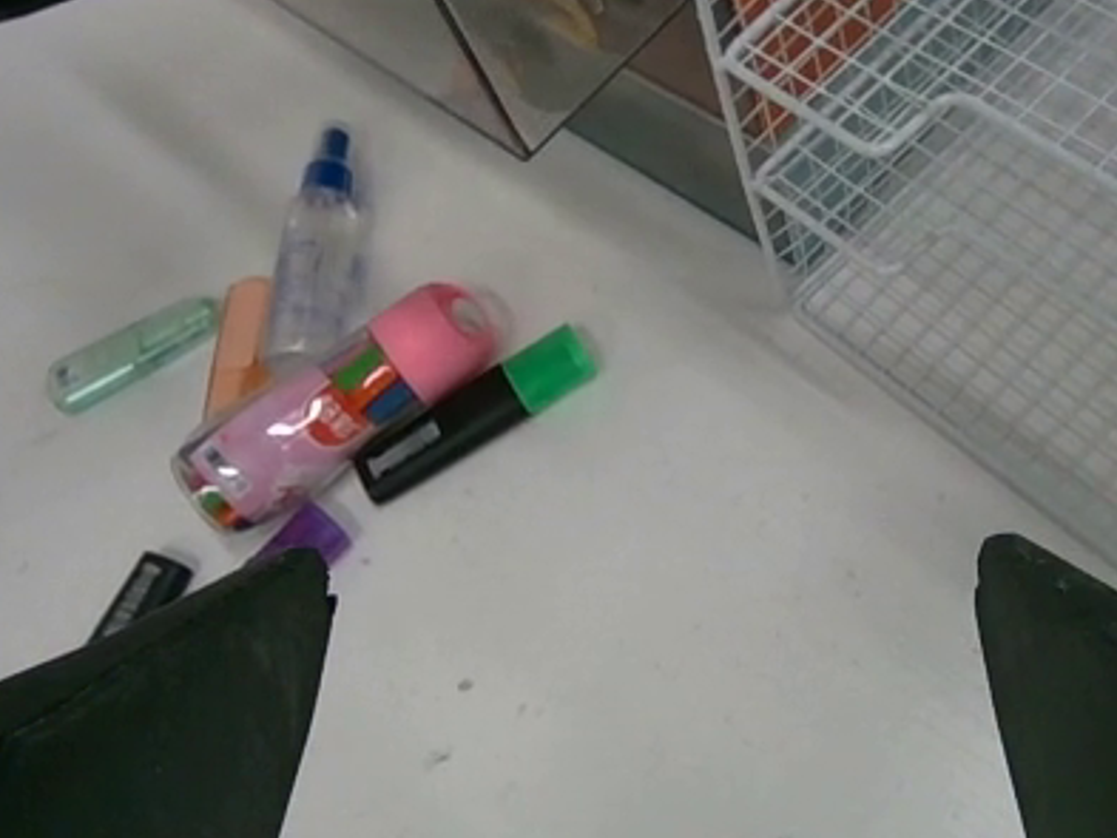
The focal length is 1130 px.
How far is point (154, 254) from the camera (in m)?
0.549
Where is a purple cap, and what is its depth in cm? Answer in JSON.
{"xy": [308, 526], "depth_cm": 44.2}
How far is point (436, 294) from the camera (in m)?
0.452
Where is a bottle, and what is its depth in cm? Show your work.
Pixel: (260, 455)
Edge pixels: (195, 498), (487, 316)
Span in the image = sqrt((487 - 195)**2 + (498 - 316)**2) = 344 px
Physical span ~ 13.2 cm
Distance from the camera = focal length * physical span / span in the image = 1130 * 13.2 / 344 = 43.4 cm
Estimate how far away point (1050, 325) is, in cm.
42.4
